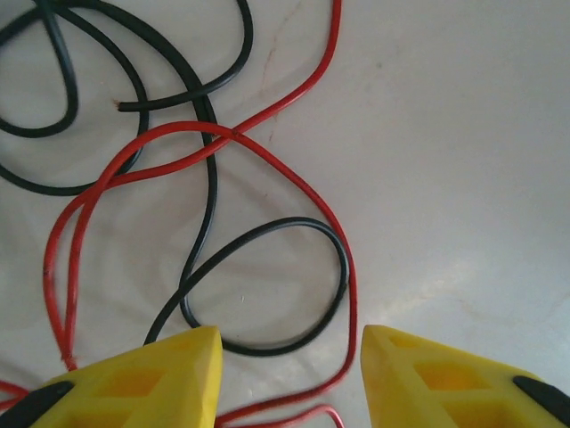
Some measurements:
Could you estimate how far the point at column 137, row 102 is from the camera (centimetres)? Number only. 12.1
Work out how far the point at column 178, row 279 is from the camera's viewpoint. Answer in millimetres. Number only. 135
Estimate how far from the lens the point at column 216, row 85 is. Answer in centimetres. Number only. 12.5
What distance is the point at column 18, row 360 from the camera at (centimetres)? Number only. 13.3
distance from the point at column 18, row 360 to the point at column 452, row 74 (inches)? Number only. 7.9
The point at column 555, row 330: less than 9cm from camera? No
